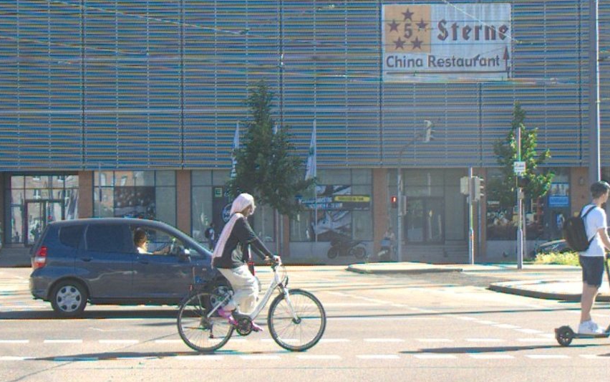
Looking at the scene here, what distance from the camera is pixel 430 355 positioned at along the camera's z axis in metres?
13.5

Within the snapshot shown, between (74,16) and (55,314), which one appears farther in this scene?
(74,16)

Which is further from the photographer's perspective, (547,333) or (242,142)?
(242,142)

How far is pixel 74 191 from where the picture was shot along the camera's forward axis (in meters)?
64.9

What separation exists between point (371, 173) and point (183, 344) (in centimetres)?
4934

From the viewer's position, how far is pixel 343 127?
62721mm

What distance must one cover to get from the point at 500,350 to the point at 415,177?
5168cm

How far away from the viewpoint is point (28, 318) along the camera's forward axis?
17.9m

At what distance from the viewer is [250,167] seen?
54135 mm

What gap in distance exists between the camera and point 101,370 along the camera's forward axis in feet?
39.0

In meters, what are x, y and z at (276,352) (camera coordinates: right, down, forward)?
(-0.35, 1.82, 13.64)

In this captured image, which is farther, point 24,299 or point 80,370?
point 24,299

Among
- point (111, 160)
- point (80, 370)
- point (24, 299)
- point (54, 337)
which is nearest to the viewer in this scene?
point (80, 370)

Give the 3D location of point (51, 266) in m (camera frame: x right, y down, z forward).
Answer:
(-4.01, 1.13, 18.09)

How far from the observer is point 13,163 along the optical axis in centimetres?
6226

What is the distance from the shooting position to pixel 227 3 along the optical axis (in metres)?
62.8

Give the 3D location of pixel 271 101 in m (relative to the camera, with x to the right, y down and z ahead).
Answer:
(-1.83, -4.59, 62.66)

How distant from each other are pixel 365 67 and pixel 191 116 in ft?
32.0

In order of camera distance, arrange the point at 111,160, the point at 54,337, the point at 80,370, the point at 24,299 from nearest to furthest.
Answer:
the point at 80,370 < the point at 54,337 < the point at 24,299 < the point at 111,160

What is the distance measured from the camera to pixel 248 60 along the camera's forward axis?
62688 millimetres

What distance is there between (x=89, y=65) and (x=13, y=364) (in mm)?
51715

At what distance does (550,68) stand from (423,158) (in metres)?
8.39

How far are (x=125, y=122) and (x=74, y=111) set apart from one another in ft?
9.36
